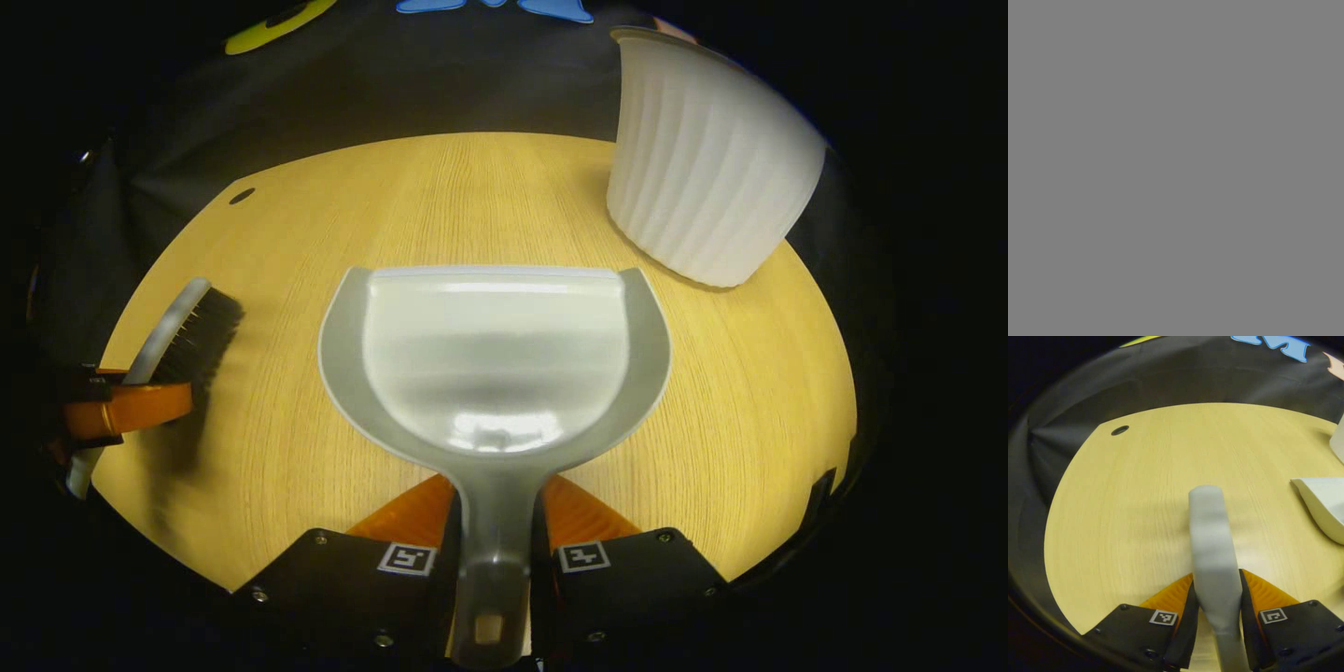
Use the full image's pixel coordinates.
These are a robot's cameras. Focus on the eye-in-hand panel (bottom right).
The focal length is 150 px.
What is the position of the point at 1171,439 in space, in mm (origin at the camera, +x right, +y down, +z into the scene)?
(-21, -183, 347)

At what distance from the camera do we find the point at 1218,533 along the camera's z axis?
5.02 inches

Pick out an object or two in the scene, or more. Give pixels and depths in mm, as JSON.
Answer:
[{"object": "small grey plastic broom", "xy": [1211, 546], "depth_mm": 122}]

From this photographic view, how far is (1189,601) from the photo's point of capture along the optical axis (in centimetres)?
9.4

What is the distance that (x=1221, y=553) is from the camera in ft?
0.382

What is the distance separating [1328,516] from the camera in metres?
0.122

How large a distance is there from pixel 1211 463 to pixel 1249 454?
0.086 meters

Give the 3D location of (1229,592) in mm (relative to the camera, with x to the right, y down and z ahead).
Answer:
(38, 82, 95)

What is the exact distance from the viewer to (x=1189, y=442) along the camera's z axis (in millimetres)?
327

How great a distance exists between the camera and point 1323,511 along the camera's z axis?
129 mm

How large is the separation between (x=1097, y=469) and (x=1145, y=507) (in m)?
0.208

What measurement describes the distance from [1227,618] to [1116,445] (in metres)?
0.473

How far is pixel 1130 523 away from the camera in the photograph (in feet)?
0.809

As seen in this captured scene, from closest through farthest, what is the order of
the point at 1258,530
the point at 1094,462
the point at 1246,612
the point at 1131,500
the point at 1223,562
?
the point at 1246,612 < the point at 1223,562 < the point at 1258,530 < the point at 1131,500 < the point at 1094,462

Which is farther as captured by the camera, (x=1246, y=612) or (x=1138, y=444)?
(x=1138, y=444)

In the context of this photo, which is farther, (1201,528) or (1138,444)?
(1138,444)

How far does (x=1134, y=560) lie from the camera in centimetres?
21.4

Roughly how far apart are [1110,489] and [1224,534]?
0.258 m
